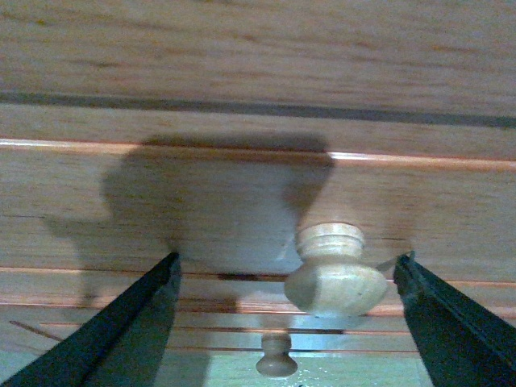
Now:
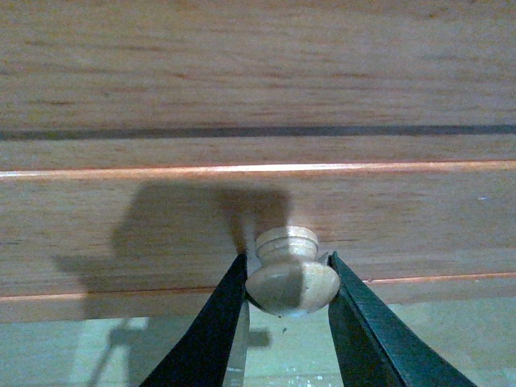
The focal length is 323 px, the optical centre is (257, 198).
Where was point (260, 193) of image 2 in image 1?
moved
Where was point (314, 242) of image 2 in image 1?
moved
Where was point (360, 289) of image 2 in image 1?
on the gripper
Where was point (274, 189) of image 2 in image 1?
moved
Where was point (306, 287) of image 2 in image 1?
moved
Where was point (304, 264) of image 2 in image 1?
moved
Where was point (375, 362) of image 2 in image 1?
on the gripper
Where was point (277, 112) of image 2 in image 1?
moved
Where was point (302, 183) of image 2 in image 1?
moved
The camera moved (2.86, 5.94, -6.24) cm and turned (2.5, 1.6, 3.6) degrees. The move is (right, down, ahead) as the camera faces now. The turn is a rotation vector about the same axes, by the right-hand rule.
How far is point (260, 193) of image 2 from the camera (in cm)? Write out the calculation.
In image 1: it moved, so can't triangulate
Depth ~ 7.0 cm
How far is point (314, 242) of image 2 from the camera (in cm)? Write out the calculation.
In image 1: it moved, so can't triangulate
Depth ~ 8.4 cm
